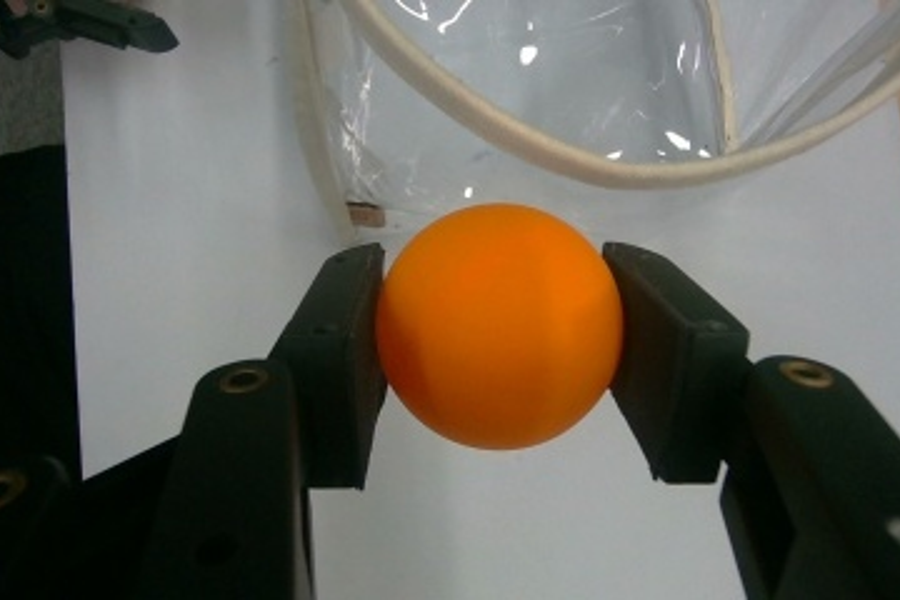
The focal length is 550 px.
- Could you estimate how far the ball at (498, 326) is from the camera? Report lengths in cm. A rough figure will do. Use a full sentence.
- The z-distance from the camera to the ball at (498, 326) is 9 cm.
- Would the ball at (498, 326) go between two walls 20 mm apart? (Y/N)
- N.
